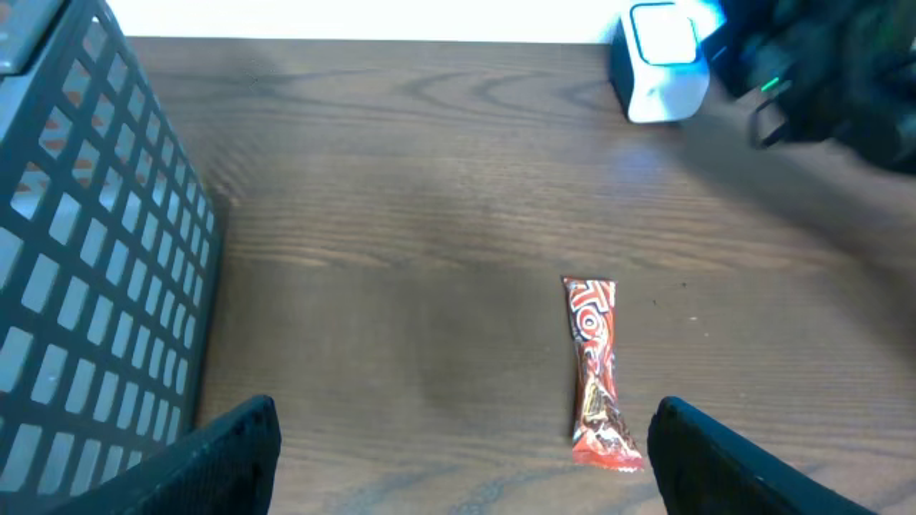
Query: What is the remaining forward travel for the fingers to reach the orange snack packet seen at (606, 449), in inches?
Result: 7.2 in
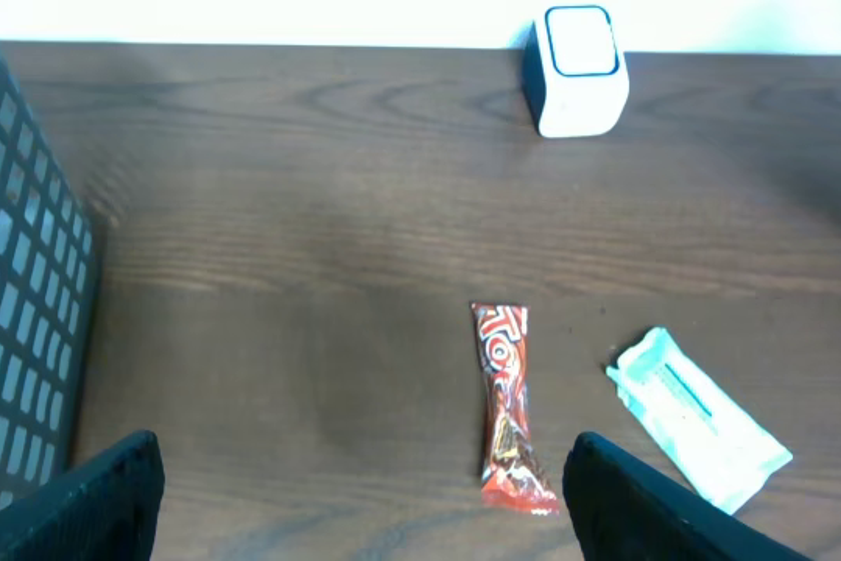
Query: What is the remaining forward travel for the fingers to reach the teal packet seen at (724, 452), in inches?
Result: 8.2 in
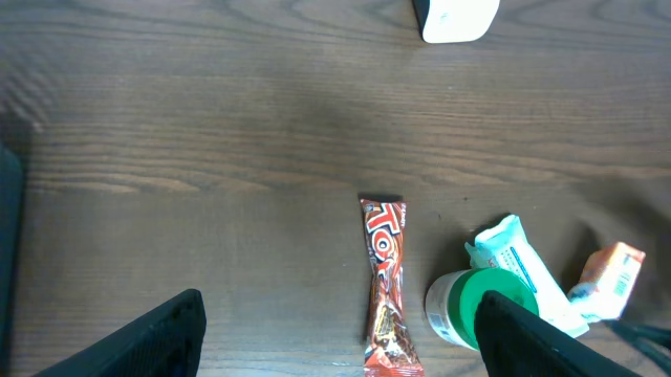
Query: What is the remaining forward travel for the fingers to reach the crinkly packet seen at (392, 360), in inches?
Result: 5.0 in
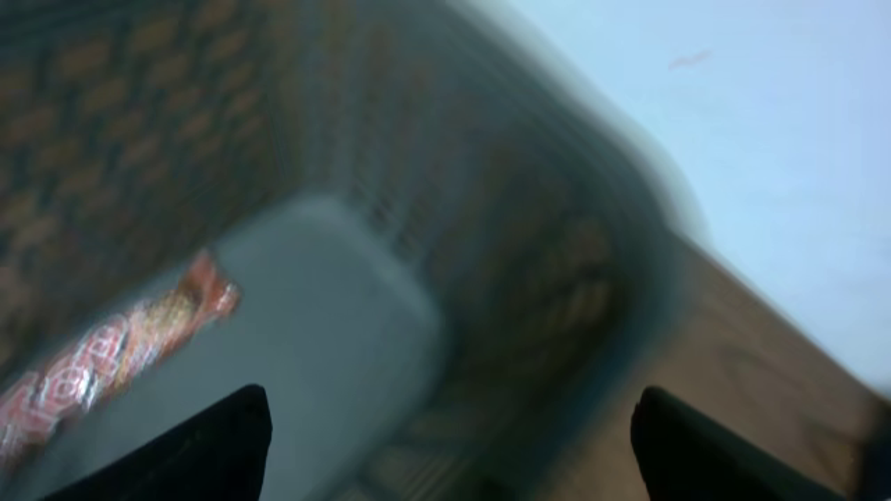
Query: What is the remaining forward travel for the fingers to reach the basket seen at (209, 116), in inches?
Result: 9.2 in
